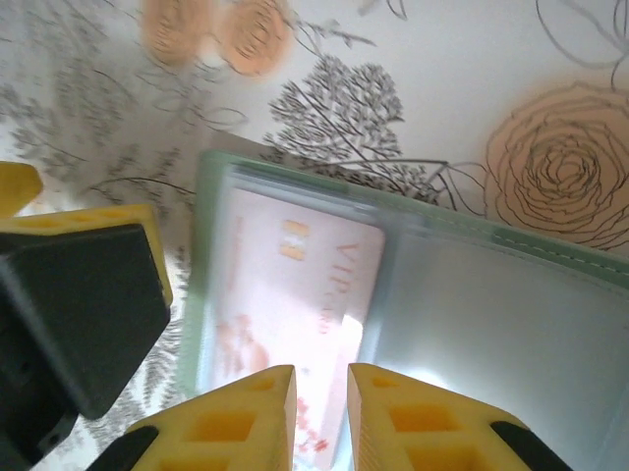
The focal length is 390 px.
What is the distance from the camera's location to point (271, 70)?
0.422ft

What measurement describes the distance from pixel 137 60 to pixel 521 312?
0.172 metres

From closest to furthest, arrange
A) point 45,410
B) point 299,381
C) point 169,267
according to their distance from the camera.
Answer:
point 45,410, point 299,381, point 169,267

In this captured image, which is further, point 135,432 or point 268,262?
point 268,262

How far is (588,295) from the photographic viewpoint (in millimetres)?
92

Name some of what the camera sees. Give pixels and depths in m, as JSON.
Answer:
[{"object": "pale pink credit card", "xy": [295, 285], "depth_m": 0.134}, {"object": "green card holder", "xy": [511, 324], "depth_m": 0.102}]

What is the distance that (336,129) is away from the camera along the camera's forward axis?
12.0 cm

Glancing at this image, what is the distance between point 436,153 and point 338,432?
0.318 ft

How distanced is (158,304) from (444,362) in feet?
0.297

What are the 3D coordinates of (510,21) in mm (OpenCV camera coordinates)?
(47, -53, 93)

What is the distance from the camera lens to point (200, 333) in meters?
0.163

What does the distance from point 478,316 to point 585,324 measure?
2.5cm

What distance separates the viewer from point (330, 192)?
4.84 inches

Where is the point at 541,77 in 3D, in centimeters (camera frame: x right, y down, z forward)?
(5.4, -3.8, 9.1)

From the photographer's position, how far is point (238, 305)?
149mm

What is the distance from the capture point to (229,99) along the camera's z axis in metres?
0.139

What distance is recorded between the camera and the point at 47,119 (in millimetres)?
202

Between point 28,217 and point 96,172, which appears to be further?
point 96,172
